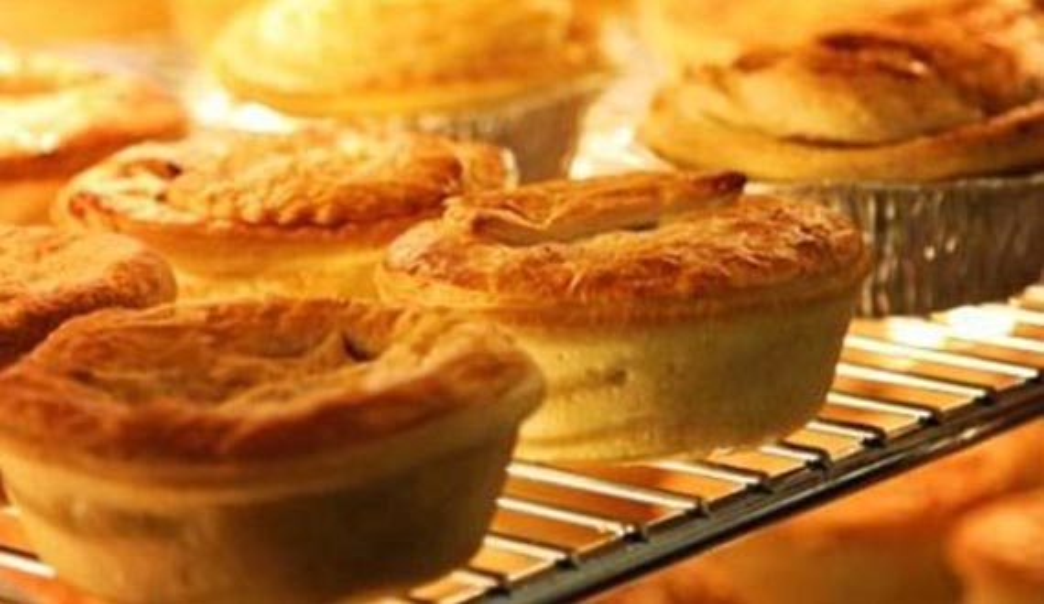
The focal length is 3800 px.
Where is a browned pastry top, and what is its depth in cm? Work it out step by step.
Position in the image: (627, 246)
Edge pixels: (389, 253), (861, 238)
Size in pixels = √((861 - 389)² + (253 - 238)²) = 472 px
Actual size ≈ 11.4 cm
Distance from the camera = focal length × actual size / size in pixels = 3800 × 11.4 / 472 = 91.8 cm
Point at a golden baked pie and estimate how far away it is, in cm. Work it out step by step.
Position in the image: (649, 304)
Edge pixels: (381, 268), (843, 334)
Size in pixels = √((843 - 381)² + (334 - 268)²) = 467 px
Actual size ≈ 11.2 cm
Distance from the camera = focal length × actual size / size in pixels = 3800 × 11.2 / 467 = 91.1 cm
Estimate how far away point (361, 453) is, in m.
0.801
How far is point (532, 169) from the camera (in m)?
1.188
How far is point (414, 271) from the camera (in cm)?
91.0
